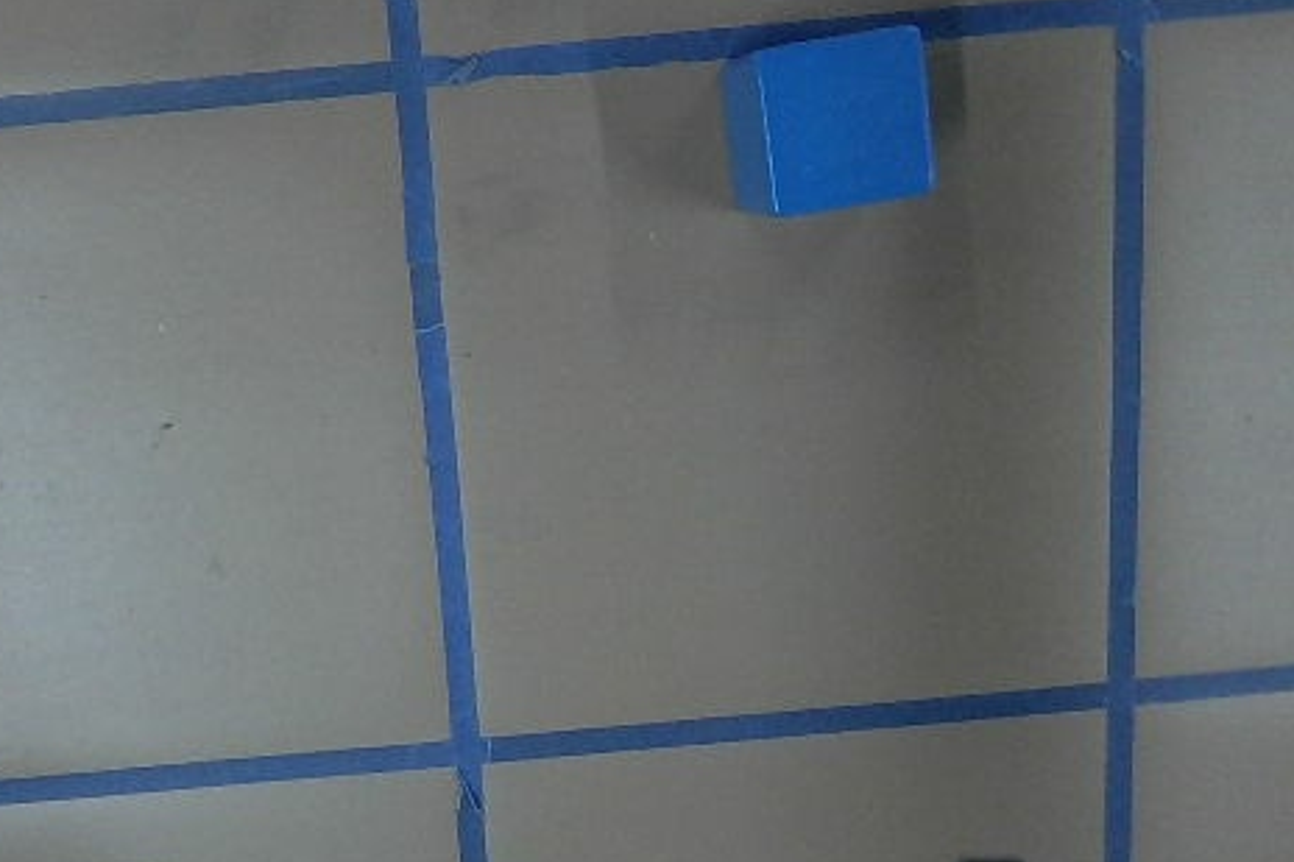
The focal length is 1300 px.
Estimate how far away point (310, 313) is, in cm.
44.1
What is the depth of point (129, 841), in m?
0.478
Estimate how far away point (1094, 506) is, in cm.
45.7
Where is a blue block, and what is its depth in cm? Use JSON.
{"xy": [829, 124], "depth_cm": 38.3}
